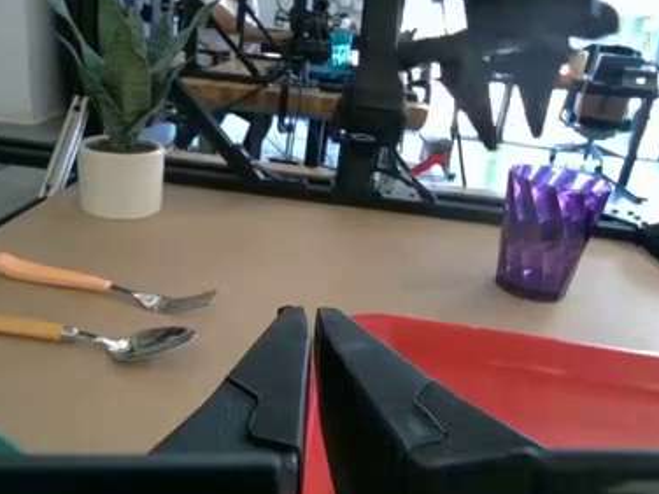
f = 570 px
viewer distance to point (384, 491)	6.7 cm
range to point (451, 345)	43.9 cm
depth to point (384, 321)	42.5 cm
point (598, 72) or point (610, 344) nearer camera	point (610, 344)
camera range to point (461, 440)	6.2 cm
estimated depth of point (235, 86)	184.8 cm
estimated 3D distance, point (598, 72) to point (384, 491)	499.9 cm
